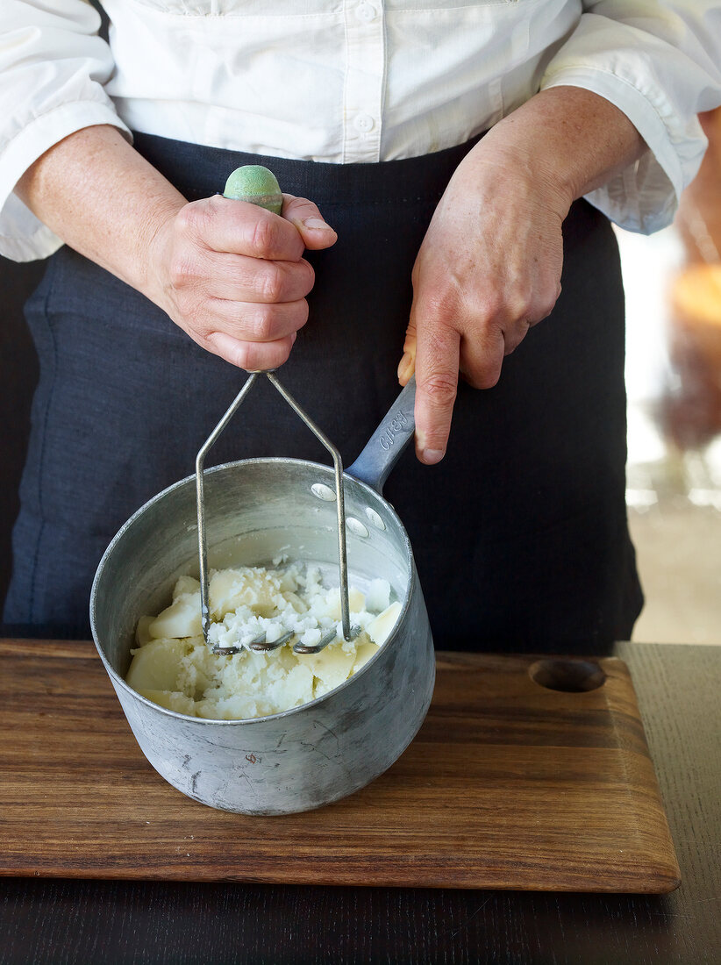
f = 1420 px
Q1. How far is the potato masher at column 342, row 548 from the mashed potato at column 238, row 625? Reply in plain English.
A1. ~0.088 metres

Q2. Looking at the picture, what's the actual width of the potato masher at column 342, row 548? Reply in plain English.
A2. Probably around 0.077 metres.

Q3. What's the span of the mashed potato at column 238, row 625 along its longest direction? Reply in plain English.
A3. My estimate is 0.151 metres.

